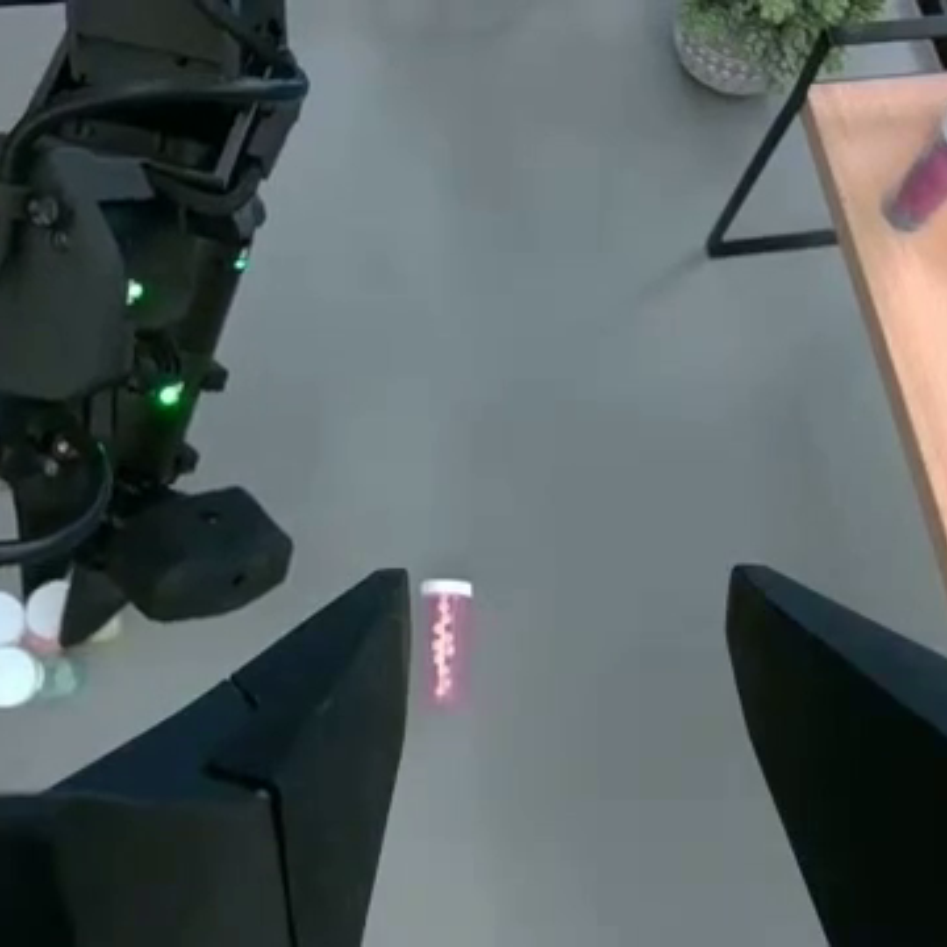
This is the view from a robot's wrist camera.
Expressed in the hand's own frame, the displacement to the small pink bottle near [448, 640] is 41 mm left, 189 mm down and 299 mm forward.
